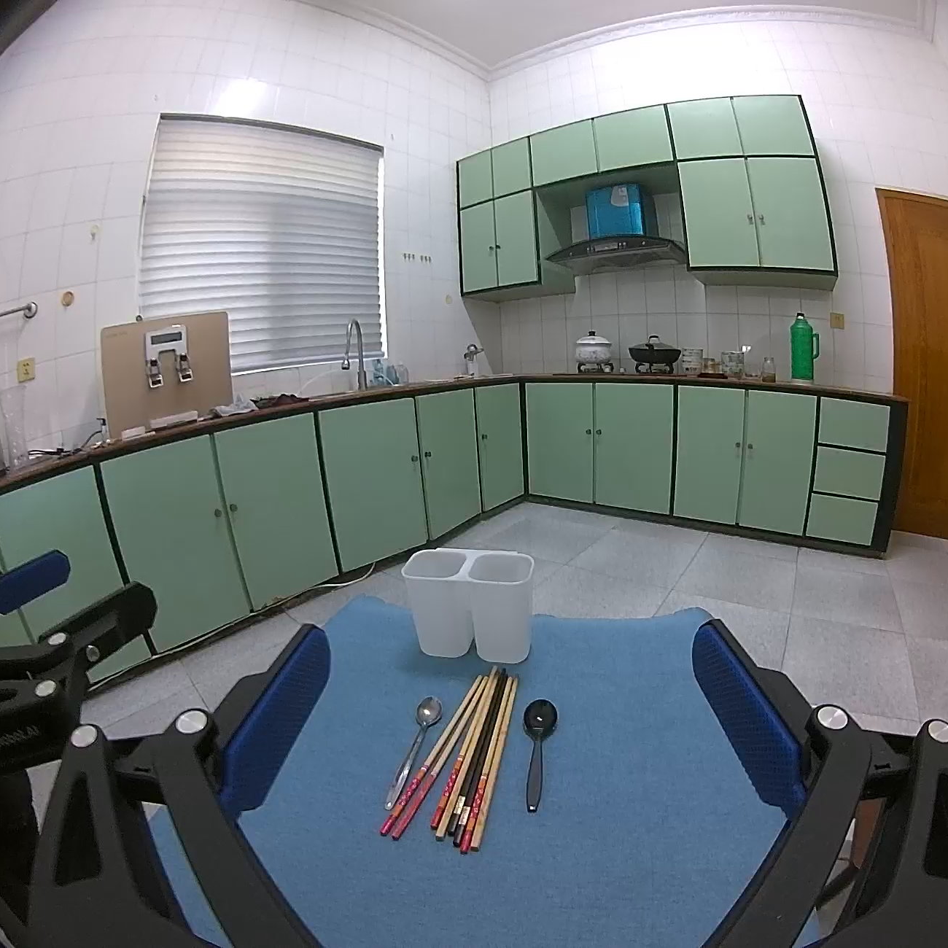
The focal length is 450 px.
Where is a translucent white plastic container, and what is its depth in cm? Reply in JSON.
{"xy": [505, 617], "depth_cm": 49.3}
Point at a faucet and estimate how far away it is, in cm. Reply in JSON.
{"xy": [351, 324], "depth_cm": 197.7}
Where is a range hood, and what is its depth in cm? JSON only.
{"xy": [623, 251], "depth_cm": 212.4}
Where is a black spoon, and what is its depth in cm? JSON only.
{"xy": [542, 712], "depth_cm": 41.2}
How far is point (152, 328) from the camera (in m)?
1.128
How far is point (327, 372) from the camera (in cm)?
211.0
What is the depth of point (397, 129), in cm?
207.7
